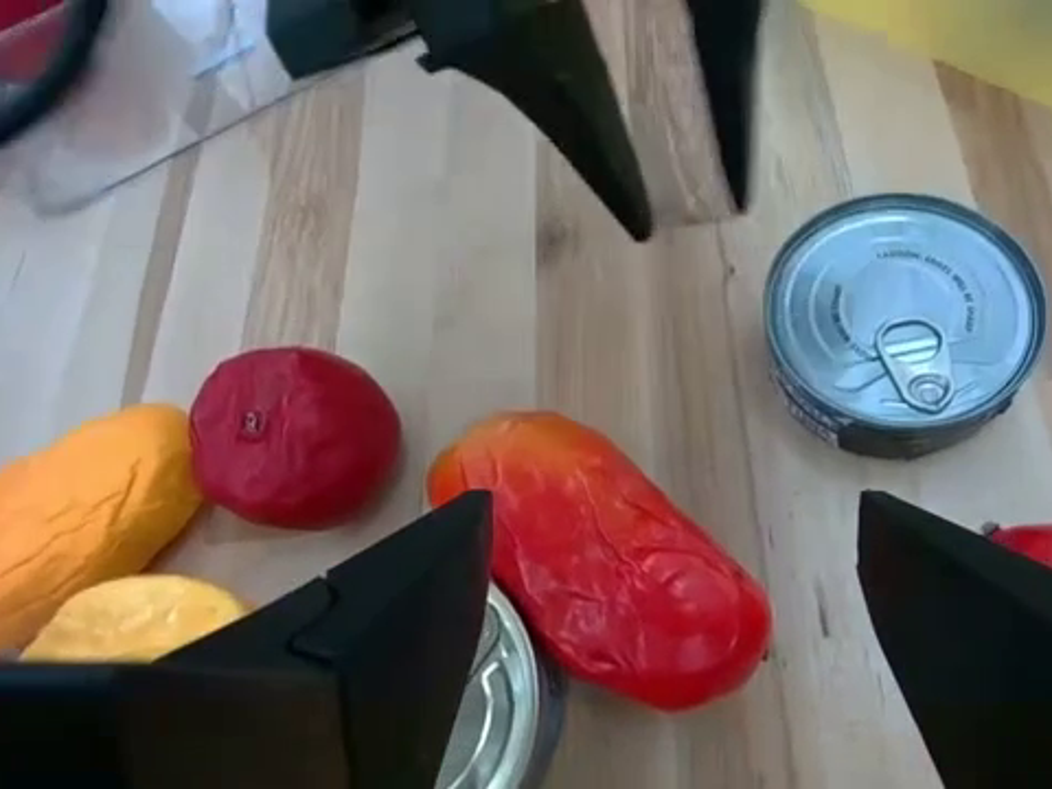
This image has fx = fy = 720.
[request] How much does the mango @ (597, 557) measure along its longest side, in metres? Return JSON.
[reply] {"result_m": 0.106}
[request] For a 0.2m opening, is the can @ (901, 318) narrow enough? Return JSON.
[reply] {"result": true}
[request] Please check if the mango @ (597, 557)'s width goes beyond 0.068m. Return JSON.
[reply] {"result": false}
[request] What is the direct line distance between the mango @ (597, 557) and the can @ (901, 318), in metres? Return JSON.
[reply] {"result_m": 0.121}
